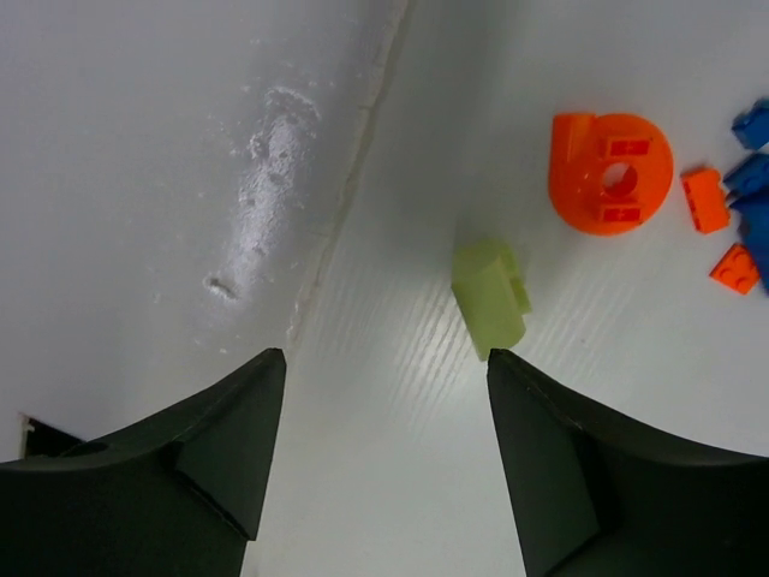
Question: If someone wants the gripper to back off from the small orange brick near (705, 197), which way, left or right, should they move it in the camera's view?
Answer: left

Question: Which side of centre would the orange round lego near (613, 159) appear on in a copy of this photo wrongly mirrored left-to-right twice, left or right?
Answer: right

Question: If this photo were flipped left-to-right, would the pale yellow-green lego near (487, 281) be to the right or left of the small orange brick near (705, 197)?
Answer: right

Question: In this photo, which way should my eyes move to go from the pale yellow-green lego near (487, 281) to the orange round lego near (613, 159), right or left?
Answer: right

